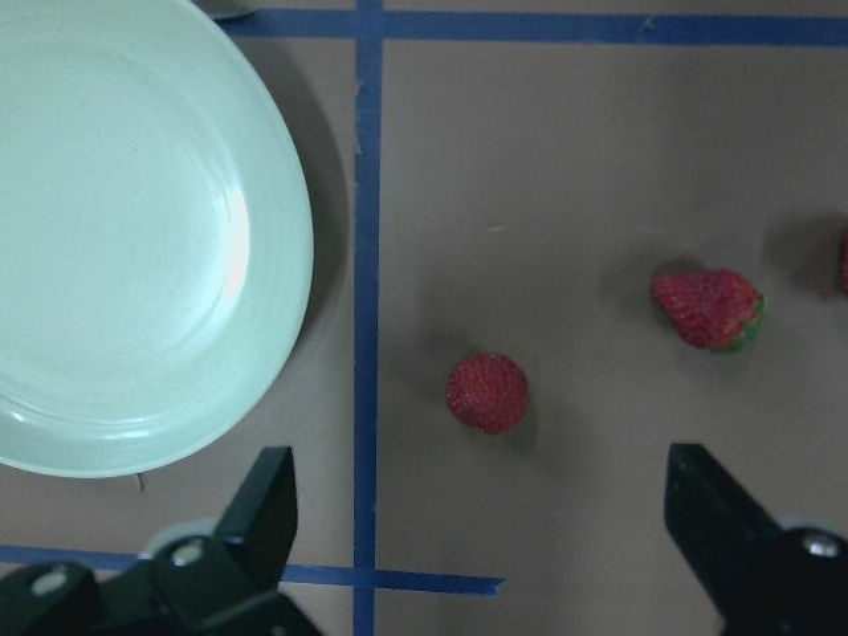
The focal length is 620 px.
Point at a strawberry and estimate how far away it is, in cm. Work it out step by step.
Pixel: (713, 308)
Edges: (705, 270), (713, 349)
Apparent size = sqrt((713 - 705)^2 + (349 - 270)^2) = 79 px
Physical size ≈ 2.9 cm
Depth = focal length * physical size / apparent size = 620 * 2.9 / 79 = 22.8 cm
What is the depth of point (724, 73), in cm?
22.1
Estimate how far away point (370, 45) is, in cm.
22.5
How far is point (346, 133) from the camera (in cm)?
23.3
